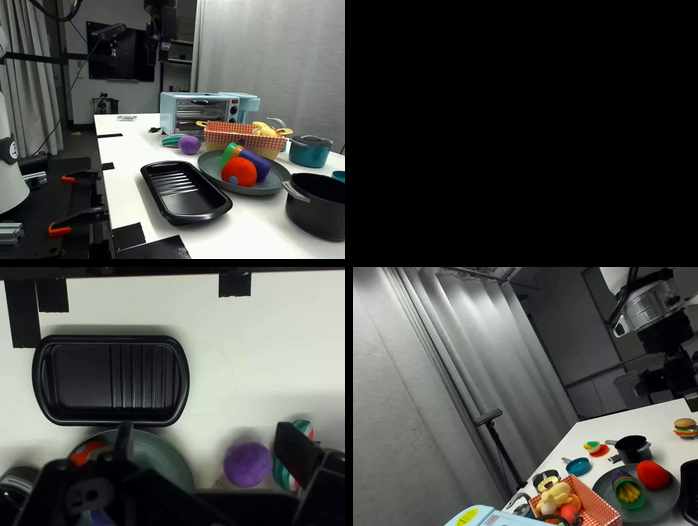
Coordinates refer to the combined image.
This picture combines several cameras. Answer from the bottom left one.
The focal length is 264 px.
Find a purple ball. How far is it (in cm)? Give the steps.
Location: (247, 463)
Edge pixels: (223, 467), (271, 462)
Size in the image = √((271 - 223)² + (467 - 462)²) = 48 px
Physical size ≈ 7.9 cm
Distance = focal length × physical size / size in the image = 264 × 7.9 / 48 = 43.4 cm
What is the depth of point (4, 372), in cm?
46.9
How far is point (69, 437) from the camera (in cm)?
49.8
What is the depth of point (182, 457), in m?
0.45
